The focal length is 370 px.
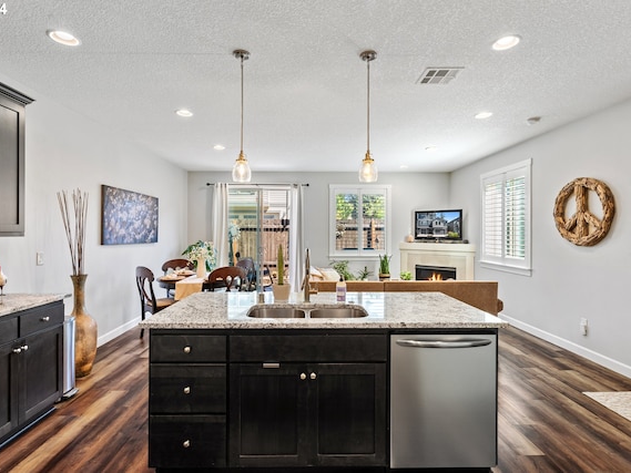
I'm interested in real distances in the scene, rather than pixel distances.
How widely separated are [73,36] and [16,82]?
4.01ft

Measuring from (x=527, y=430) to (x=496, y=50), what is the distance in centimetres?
263

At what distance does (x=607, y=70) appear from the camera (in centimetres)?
290

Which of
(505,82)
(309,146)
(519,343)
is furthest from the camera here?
(309,146)

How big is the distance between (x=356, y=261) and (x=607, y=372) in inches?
173

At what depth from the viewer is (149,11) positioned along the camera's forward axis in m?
2.12

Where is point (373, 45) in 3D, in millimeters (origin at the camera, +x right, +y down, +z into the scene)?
(390, -1293, 2526)

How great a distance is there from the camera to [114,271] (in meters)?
4.63

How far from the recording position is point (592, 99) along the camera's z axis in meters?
3.51

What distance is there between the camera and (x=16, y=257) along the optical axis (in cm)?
306

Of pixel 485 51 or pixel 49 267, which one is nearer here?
pixel 485 51

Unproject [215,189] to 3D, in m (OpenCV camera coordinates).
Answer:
(-1.93, -0.90, 7.19)

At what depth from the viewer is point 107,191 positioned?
4.35 m

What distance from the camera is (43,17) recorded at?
7.14 feet

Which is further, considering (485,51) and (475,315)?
(485,51)

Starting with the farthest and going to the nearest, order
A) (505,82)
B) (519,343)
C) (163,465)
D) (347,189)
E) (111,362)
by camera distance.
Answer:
(347,189), (519,343), (111,362), (505,82), (163,465)

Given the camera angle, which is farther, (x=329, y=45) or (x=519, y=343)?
(x=519, y=343)

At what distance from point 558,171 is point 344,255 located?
3926 mm

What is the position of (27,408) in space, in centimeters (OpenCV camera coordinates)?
(-192, 114, 245)

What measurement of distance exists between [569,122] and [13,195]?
17.7 feet

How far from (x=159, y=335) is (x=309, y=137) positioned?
139 inches

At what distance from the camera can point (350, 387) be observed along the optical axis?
1.98 meters

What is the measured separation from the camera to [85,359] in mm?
3345
